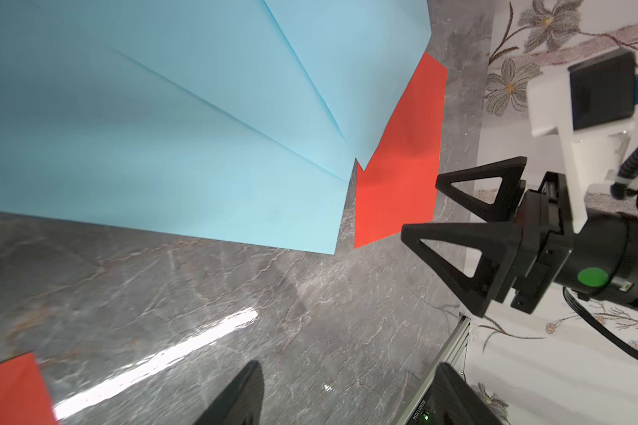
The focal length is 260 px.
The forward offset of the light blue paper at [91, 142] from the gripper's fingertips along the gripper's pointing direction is 44 mm.
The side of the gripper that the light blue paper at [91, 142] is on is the left.
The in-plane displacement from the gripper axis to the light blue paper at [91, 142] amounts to 100 mm to the left and 71 mm up.
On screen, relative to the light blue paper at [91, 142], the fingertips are lower.
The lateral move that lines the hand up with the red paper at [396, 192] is 59 mm to the right.
